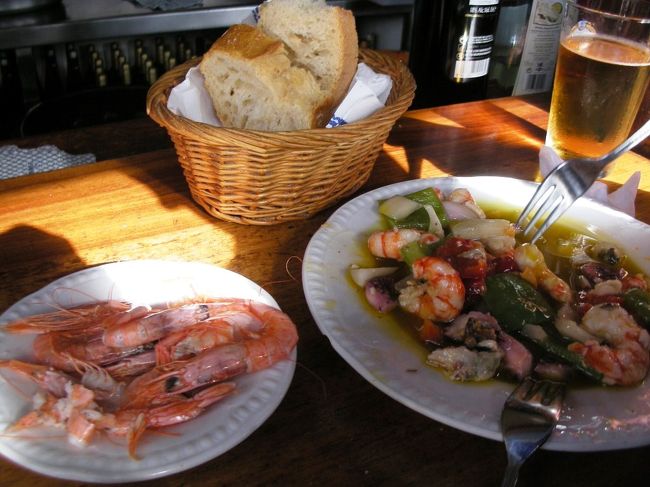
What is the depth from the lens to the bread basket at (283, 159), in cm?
52.5
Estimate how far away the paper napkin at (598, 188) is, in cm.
51.9
